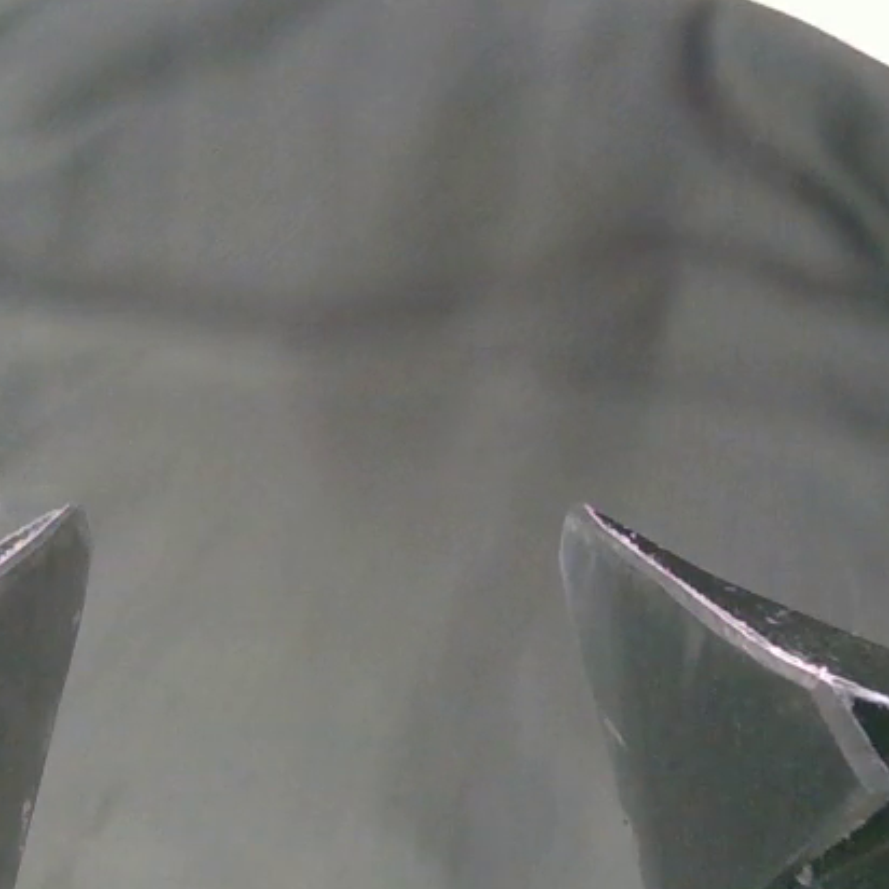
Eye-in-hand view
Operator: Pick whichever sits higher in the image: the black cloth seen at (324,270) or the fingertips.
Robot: the black cloth seen at (324,270)
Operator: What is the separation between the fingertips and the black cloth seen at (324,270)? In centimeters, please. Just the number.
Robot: 9.1
